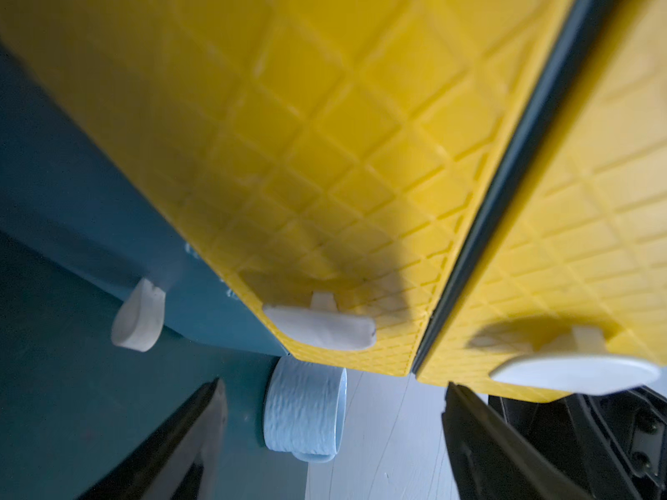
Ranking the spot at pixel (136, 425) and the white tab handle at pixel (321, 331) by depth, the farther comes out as the spot at pixel (136, 425).
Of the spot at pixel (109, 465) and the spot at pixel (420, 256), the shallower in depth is the spot at pixel (420, 256).
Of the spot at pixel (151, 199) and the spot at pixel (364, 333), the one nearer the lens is the spot at pixel (151, 199).
